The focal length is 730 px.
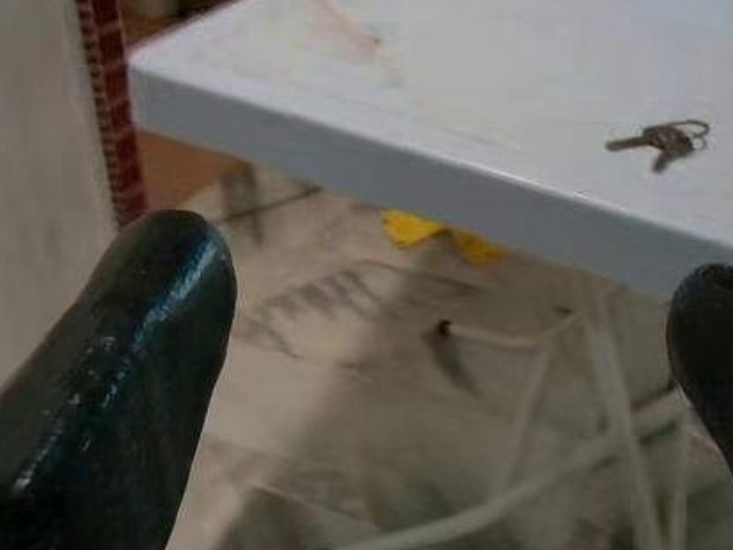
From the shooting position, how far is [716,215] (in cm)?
34.9

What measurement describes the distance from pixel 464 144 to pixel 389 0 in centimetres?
22.2

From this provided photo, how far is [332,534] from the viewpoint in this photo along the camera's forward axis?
98.3 cm

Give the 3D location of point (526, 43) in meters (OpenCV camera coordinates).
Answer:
(0.115, -0.166, 0.507)

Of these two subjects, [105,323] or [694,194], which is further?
[694,194]

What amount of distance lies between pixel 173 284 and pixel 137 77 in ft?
1.27

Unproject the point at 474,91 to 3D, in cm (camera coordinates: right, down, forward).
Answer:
(6.7, -11.2, 43.6)

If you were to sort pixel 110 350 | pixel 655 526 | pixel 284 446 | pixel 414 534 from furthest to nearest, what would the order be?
1. pixel 284 446
2. pixel 414 534
3. pixel 655 526
4. pixel 110 350

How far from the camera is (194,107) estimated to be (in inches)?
16.86

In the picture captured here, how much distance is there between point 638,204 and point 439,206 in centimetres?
10.4

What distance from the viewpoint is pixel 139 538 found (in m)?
0.07

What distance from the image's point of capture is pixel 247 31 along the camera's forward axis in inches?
18.88

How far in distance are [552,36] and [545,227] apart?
0.719ft

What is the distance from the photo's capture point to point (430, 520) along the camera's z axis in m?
1.00

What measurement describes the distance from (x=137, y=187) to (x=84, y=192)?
0.259 ft

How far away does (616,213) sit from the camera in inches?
13.78

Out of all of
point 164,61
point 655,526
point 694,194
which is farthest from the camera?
point 655,526

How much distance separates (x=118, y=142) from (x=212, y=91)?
644 millimetres

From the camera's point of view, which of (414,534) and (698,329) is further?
(414,534)

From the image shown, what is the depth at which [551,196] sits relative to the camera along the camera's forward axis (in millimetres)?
361

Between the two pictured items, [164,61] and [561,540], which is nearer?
[164,61]

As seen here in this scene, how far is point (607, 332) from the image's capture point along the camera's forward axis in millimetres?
638

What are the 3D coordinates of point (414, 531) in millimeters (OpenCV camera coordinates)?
(62, 322, 921)
